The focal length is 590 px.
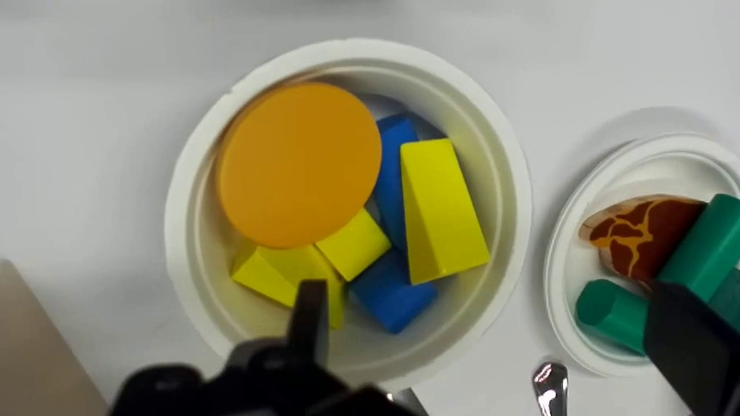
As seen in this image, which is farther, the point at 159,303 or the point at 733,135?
the point at 733,135

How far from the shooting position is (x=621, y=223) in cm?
33.4

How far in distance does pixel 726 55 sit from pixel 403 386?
0.267 metres

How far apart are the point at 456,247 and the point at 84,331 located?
7.09 inches

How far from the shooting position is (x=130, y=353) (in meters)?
0.289

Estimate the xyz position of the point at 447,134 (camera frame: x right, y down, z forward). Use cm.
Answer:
(3.6, -3.4, 27.6)

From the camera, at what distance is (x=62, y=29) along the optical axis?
25.8 centimetres

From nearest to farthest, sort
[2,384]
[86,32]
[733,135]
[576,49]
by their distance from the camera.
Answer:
[2,384] < [86,32] < [576,49] < [733,135]

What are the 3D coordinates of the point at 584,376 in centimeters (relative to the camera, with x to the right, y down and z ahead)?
(13.6, 10.7, 37.0)

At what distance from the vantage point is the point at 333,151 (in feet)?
0.793

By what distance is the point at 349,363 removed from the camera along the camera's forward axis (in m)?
0.268

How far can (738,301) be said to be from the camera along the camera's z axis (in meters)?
0.335

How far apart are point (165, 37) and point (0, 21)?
0.065m

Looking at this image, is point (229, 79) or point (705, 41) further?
point (705, 41)

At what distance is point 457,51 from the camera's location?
11.99 inches

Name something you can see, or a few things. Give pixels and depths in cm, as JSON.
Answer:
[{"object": "white bowl", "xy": [179, 217], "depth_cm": 22.2}, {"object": "orange round block", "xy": [299, 165], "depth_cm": 23.7}, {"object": "white plate", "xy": [559, 273], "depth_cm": 32.6}]

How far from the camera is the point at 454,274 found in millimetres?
283
